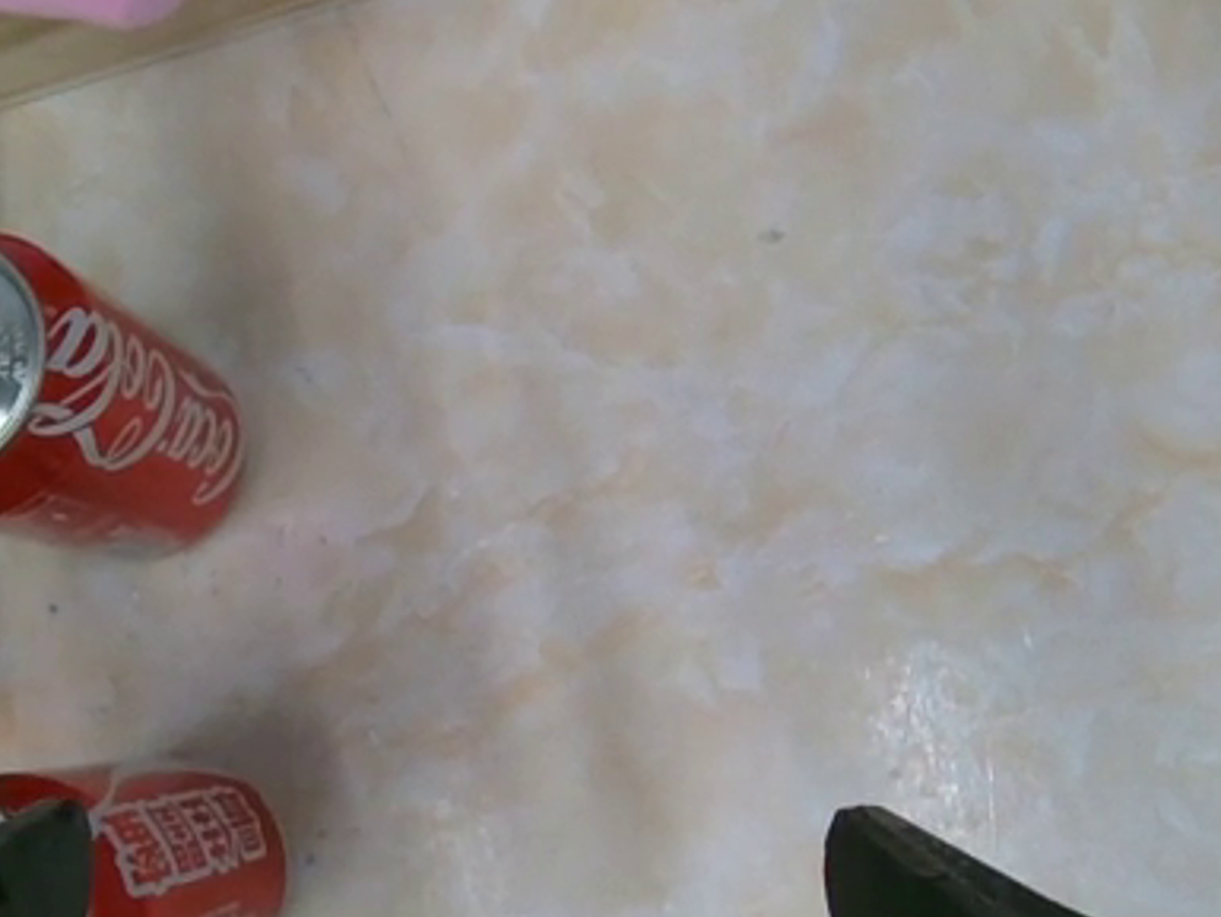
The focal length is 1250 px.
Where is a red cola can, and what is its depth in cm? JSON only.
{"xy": [188, 842], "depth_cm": 29.2}
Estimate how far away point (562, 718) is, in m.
0.349
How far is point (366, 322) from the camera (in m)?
0.364
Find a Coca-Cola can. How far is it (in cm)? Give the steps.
Pixel: (4, 404)
Edges: (3, 529), (53, 257)
Apparent size = √((53 − 3)² + (529 − 257)²) = 277 px
Physical size ≈ 6.0 cm
Depth = focal length × physical size ÷ apparent size = 1250 × 6.0 ÷ 277 = 27.1 cm
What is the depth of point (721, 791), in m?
0.342
